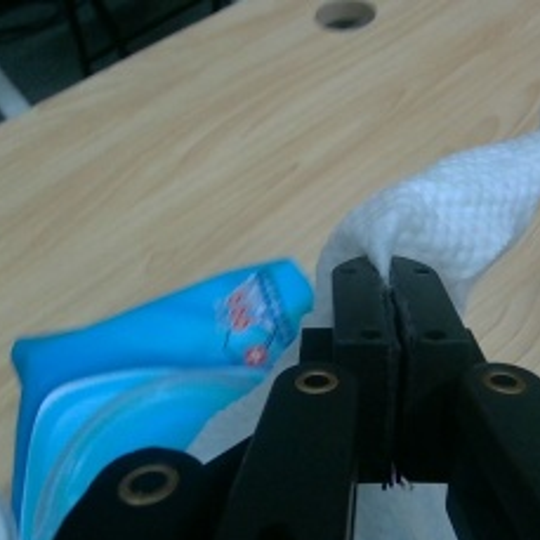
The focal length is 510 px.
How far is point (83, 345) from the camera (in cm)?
17.9
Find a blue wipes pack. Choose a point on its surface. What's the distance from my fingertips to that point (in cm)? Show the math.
Where the fingertips would meet: pixel (376, 317), depth: about 11.4 cm
Blue wipes pack: pixel (130, 354), depth: about 17.6 cm
Ahead = object depth - fingertip depth = 17.6 - 11.4 = 6.2 cm
Right of the fingertips: about -7.9 cm
Down from the fingertips: about 1.7 cm
Total distance = sqrt(ahead^2 + right^2 + down^2) = sqrt(6.2^2 + (-7.9)^2 + 1.7^2) = 10.2 cm
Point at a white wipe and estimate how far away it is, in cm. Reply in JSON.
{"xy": [463, 213], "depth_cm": 11.1}
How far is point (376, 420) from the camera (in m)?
0.08
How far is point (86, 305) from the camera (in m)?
0.27
